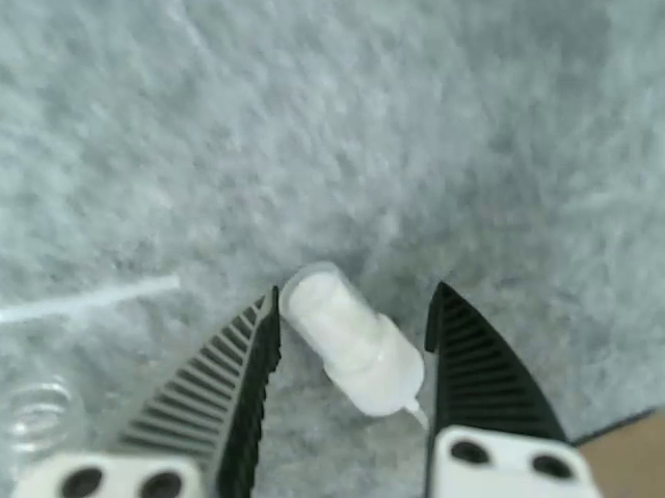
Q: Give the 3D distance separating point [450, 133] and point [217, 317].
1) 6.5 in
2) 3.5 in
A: 2
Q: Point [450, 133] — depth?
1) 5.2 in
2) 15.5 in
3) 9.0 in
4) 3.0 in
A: 1
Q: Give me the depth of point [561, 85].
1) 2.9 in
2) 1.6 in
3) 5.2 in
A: 3
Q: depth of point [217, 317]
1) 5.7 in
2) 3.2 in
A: 1
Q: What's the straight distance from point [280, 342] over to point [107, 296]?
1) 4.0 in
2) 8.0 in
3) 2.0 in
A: 3
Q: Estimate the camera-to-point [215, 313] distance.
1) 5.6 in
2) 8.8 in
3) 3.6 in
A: 1
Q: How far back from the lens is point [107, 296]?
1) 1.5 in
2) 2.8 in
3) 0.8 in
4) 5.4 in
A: 4
